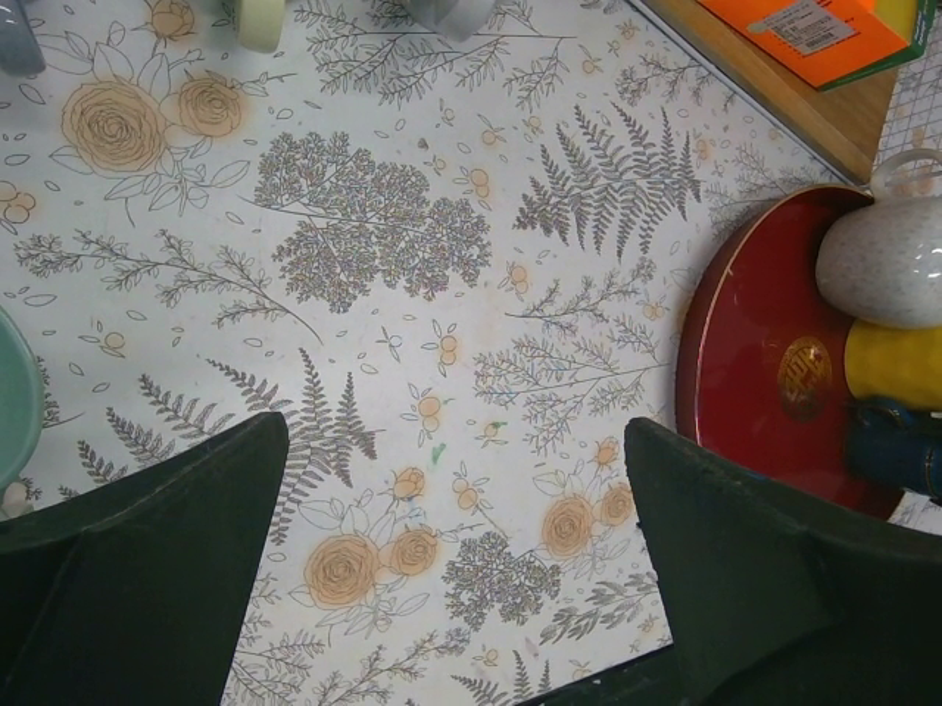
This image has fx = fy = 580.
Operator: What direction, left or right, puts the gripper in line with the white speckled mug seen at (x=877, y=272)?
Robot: right
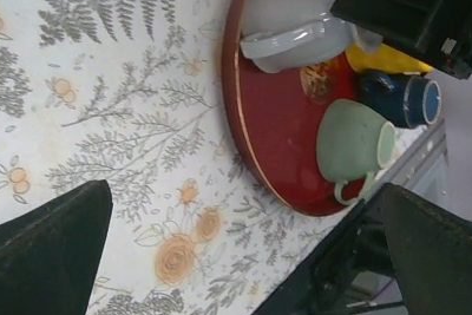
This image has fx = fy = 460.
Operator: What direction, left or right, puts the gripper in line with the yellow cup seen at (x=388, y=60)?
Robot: right
